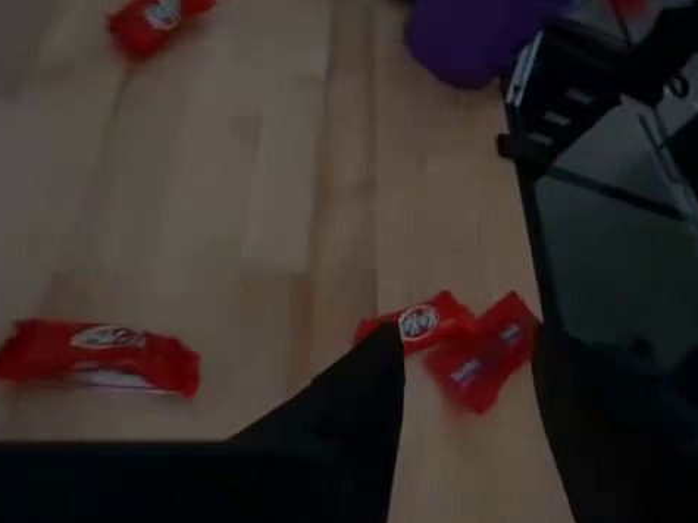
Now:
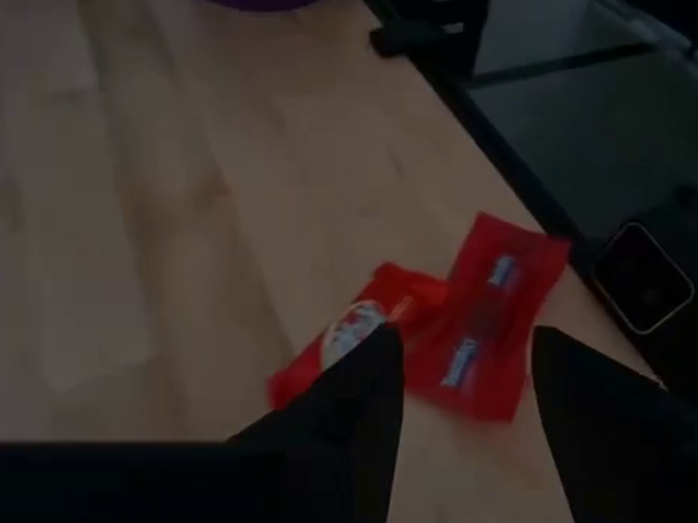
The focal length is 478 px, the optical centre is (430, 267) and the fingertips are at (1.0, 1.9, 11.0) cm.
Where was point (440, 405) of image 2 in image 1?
[441, 387]
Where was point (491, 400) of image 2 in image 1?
[475, 399]
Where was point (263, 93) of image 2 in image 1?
[420, 141]
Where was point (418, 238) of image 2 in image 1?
[471, 285]
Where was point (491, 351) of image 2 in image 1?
[486, 374]
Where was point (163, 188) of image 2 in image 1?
[340, 173]
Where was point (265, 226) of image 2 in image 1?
[389, 229]
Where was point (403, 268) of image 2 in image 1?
[456, 299]
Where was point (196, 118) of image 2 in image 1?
[374, 136]
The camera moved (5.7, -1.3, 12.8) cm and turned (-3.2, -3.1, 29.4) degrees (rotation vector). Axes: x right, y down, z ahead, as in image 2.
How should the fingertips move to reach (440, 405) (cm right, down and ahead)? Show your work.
Match in image 1: (441, 387)
Lens distortion: small
Corrected for the turn = (441, 387) rotated by (3.2, 3.1, -29.4) degrees = (516, 334)
Disparity in x = 516 − 440 = 76 px
Pixels from centre = 516 − 430 = 86 px
Depth = (focal length × move right − pixels from centre × move ahead) ÷ disparity = (478 × 5.7 − 86 × 12.8) ÷ 76 = (2724.6 − 1100.8) ÷ 76 = 1623.8 ÷ 76 = 21.4 cm
Right of the camera = (x − centre x) × depth ÷ focal length = (440 − 430) × 21.4 ÷ 478 = 0.4 cm
Down from the camera = (y − centre y) × depth ÷ focal length = (405 − 267) × 21.4 ÷ 478 = 6.2 cm
From the fingertips = (right, down, depth) − fingertips = (0.4, 6.2, 21.4) − (1.0, 1.9, 11.0) = (-0.6, 4.3, 10.4) cm
Would closing now pinch that exact spot? no
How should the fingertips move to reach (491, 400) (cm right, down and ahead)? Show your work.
Match in image 1: (475, 399)
Lens distortion: small
Corrected for the turn = (475, 399) rotated by (3.2, 3.1, -29.4) degrees = (552, 328)
Disparity in y = 328 − 400 = -72 px
Pixels from centre = 328 − 267 = 61 px
Depth = (focal length × move down − pixels from centre × move ahead) ÷ disparity = (478 × (-1.3) − 61 × 12.8) ÷ (-72) = (-621.4 − 780.8) ÷ (-72) = -1402.2 ÷ (-72) = 19.5 cm
Right of the camera = (x − centre x) × depth ÷ focal length = (491 − 430) × 19.5 ÷ 478 = 2.5 cm
Down from the camera = (y − centre y) × depth ÷ focal length = (400 − 267) × 19.5 ÷ 478 = 5.4 cm
From the fingertips = (right, down, depth) − fingertips = (2.5, 5.4, 19.5) − (1.0, 1.9, 11.0) = (1.5, 3.5, 8.5) cm
Would closing now pinch that exact spot? no
